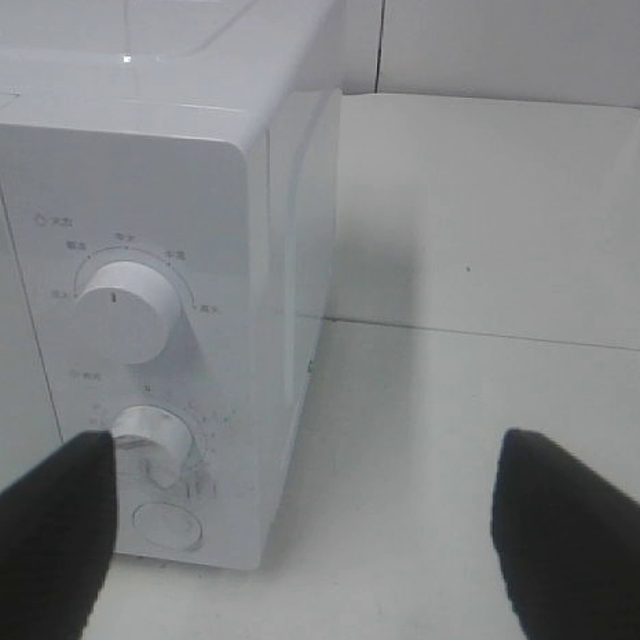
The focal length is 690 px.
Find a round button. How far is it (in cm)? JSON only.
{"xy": [165, 523], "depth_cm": 34.7}
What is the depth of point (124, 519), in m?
0.350
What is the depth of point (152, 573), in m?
0.376
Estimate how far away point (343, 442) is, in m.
0.457
